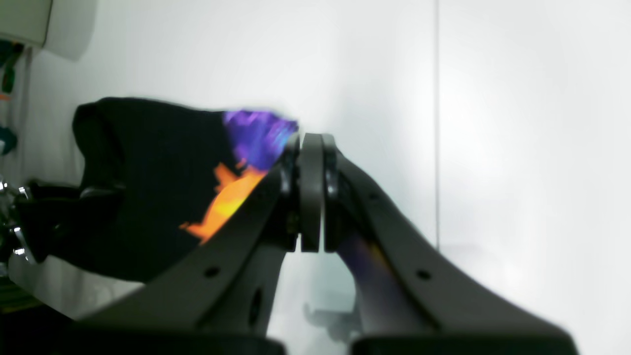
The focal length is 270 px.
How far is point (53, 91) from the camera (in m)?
0.418
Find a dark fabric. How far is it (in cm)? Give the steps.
Location: (154, 144)
Opposite edges: (133, 280), (163, 103)
Size in the image = √((163 - 133)² + (280 - 103)²) = 180 px
Actual size ≈ 21.4 cm
Distance from the camera = focal length · actual size / size in the image = 270 · 21.4 / 180 = 32.1 cm
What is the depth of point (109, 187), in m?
0.343
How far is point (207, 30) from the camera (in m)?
0.276
